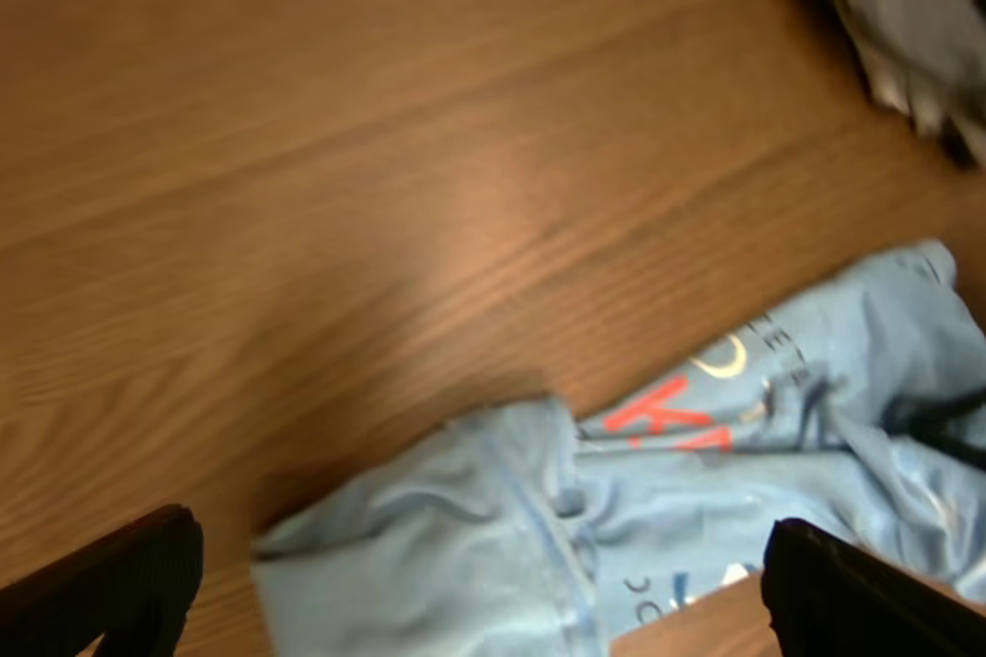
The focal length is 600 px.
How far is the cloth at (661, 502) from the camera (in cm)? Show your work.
True size ≈ 38.0 cm
Edge pixels: (263, 611), (910, 434)
Size in the image = sqrt((910 - 263)^2 + (611 - 434)^2) = 671 px
Distance from the camera = focal length * true size / size in the image = 600 * 38.0 / 671 = 34.0 cm
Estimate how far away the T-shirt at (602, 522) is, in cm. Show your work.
True size ≈ 37.5 cm
Edge pixels: (266, 619), (905, 436)
Size in the image = sqrt((905 - 266)^2 + (619 - 436)^2) = 665 px
Distance from the camera = focal length * true size / size in the image = 600 * 37.5 / 665 = 33.8 cm
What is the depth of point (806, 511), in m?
0.36
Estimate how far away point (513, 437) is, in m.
0.32
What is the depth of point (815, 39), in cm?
37.5
